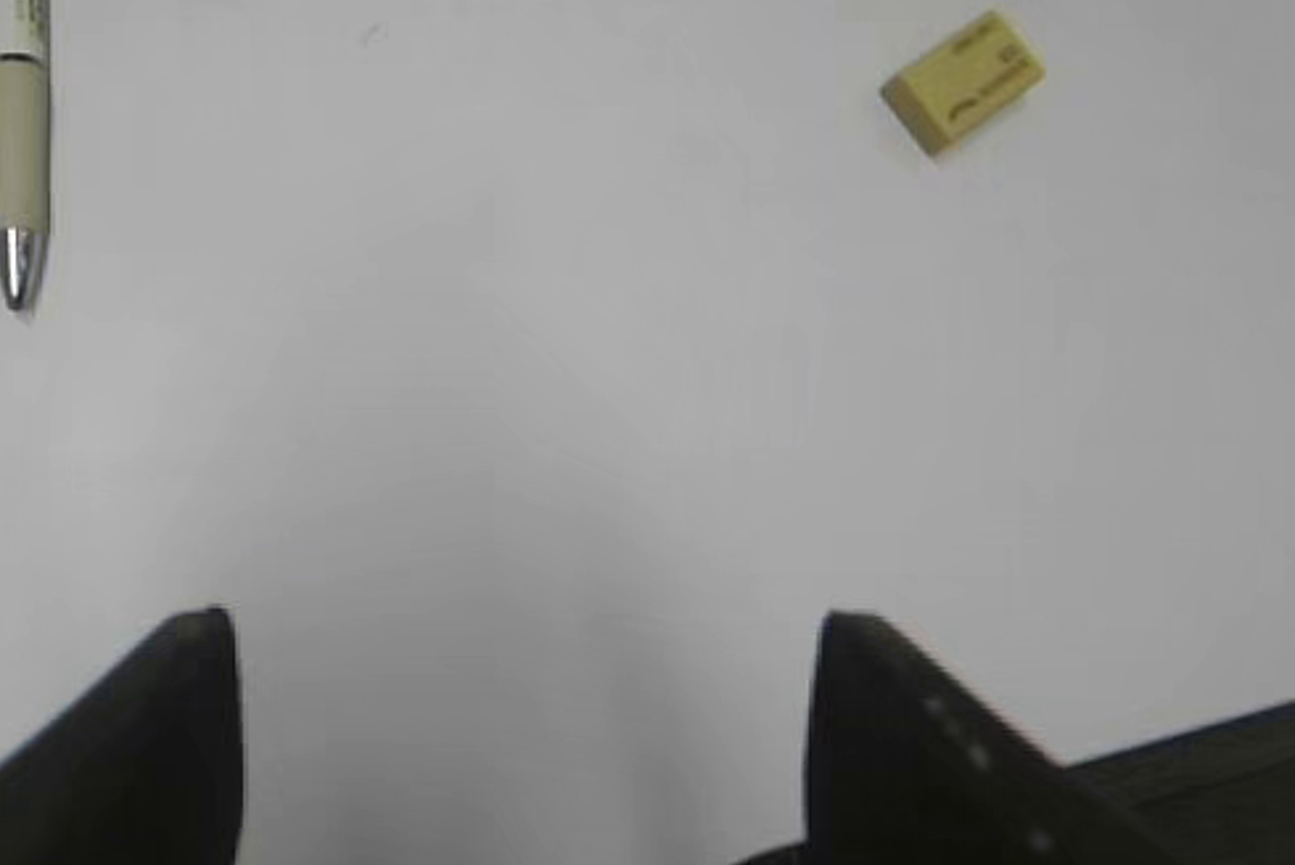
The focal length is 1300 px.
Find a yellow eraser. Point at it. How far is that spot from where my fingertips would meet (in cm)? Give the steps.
Where the fingertips would meet: at (523, 741), depth ≈ 12.0 cm
Yellow eraser: at (984, 67), depth ≈ 31.4 cm
Forward = object depth − fingertip depth = 31.4 − 12.0 = 19.4 cm
Right of the fingertips ≈ 11.5 cm
Down from the fingertips ≈ -10.5 cm
Distance = √(forward² + right² + down²) = √(19.4² + 11.5² + (-10.5)²) = 24.9 cm
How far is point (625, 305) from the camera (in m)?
0.298
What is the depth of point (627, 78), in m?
0.311
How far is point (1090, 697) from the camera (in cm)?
29.5
